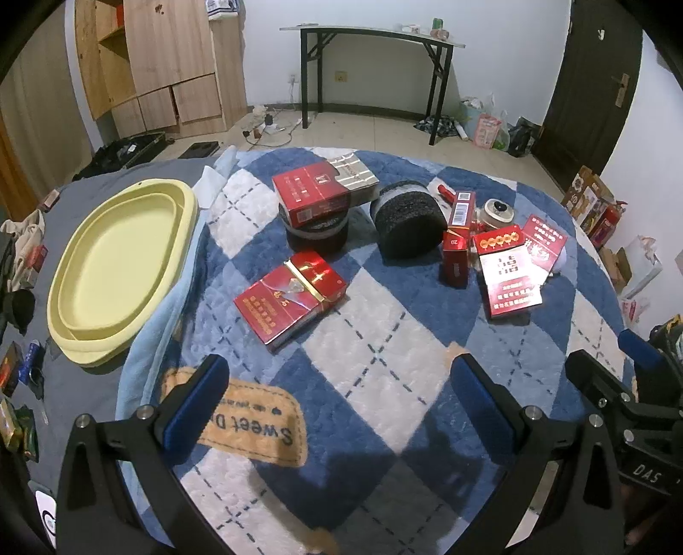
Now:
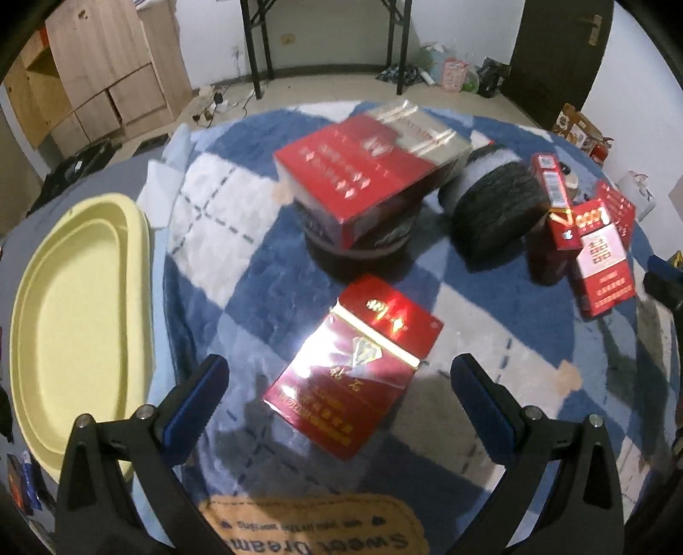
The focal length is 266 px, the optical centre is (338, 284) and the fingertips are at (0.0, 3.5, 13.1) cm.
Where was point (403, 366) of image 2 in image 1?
[314, 299]
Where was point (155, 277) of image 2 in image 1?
[195, 235]
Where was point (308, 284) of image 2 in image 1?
[281, 254]
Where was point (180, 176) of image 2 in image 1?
[224, 181]
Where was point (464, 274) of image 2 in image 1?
[379, 265]
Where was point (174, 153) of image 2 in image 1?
[222, 164]
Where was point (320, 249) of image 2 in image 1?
[289, 233]
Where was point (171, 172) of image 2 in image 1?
[219, 176]
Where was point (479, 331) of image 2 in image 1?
[380, 301]
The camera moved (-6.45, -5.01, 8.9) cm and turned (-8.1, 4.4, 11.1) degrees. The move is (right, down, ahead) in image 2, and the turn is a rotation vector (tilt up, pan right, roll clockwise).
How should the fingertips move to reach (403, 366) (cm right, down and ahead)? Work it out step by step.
In image 1: (314, 299)
Lens distortion: small
Without the rotation = (314, 299) rotated by (8.1, -4.4, -11.1) degrees = (293, 268)
Disparity in x = 293 - 403 = -110 px
Pixels from centre = 293 - 338 = -45 px
Depth = (focal length · move right - pixels from centre · move ahead) / disparity = (266 · (-6.45) - (-45) · 8.9) / (-110) = (-1715.7 - (-400.5)) / (-110) = -1315.2 / (-110) = 12.0 cm
Right of the camera ≈ 3.1 cm
Down from the camera ≈ 3.9 cm
Offset = (right, down, depth) - fingertips = (3.1, 3.9, 12.0) - (0.0, 3.5, 13.1) = (3.1, 0.4, -1.1) cm
Between the fingers? maybe
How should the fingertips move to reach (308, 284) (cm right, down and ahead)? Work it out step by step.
In image 1: (281, 254)
Lens distortion: small
Without the rotation = (281, 254) rotated by (8.1, -4.4, -11.1) degrees = (249, 228)
Disparity in x = 249 - 308 = -59 px
Pixels from centre = 249 - 338 = -89 px
Depth = (focal length · move right - pixels from centre · move ahead) / disparity = (266 · (-6.45) - (-89) · 8.9) / (-59) = (-1715.7 - (-792.1)) / (-59) = -923.6 / (-59) = 15.7 cm
Right of the camera = (x - centre x) · depth / focal length = (308 - 338) · 15.7 / 266 = -1.8 cm
Down from the camera = (y - centre y) · depth / focal length = (284 - 284) · 15.7 / 266 = 0.0 cm
Offset = (right, down, depth) - fingertips = (-1.8, 0.0, 15.7) - (0.0, 3.5, 13.1) = (-1.8, -3.5, 2.6) cm
Between the fingers? no
